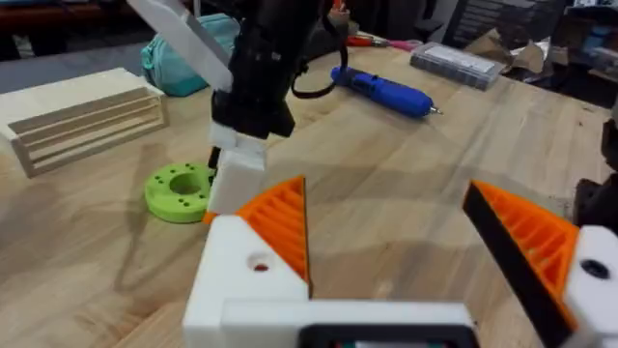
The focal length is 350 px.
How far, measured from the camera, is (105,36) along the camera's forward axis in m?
1.347

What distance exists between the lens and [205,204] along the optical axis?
14.60 inches

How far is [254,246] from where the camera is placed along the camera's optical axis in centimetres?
13.8

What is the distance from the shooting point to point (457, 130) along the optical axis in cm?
61.4

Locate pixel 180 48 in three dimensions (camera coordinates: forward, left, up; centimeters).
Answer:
(27.1, 9.7, 9.9)

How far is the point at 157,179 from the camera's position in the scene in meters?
0.396

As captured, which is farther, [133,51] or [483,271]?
[133,51]

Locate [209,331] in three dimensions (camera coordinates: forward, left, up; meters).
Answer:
(0.113, 0.031, -0.049)

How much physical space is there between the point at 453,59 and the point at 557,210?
473 mm

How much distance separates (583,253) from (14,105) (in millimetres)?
548

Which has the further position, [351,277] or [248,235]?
[351,277]

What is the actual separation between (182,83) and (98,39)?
3.358 feet

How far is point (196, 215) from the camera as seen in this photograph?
368 millimetres

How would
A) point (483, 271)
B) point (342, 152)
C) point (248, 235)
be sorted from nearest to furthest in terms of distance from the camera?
point (248, 235) < point (483, 271) < point (342, 152)

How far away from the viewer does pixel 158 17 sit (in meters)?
0.257

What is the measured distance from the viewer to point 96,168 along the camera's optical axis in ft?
1.399

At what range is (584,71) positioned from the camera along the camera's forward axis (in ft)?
4.881

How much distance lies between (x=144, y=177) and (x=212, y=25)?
0.348 metres

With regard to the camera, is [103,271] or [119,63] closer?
[103,271]

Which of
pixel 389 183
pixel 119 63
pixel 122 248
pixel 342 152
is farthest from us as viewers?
pixel 119 63

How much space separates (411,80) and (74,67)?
120.6 centimetres

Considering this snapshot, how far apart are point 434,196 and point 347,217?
13.1cm

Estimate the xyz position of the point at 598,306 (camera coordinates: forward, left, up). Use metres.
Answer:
(0.124, -0.103, -0.046)
